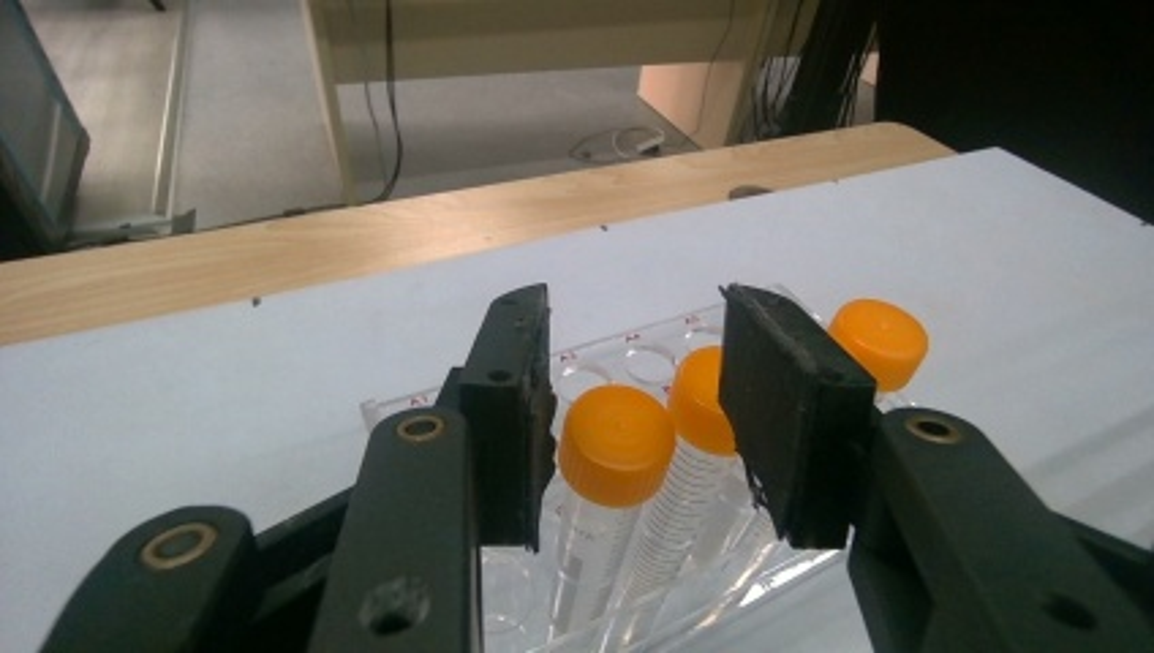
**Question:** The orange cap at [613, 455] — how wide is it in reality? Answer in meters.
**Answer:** 0.020 m

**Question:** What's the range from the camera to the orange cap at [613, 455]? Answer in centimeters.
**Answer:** 10.2 cm

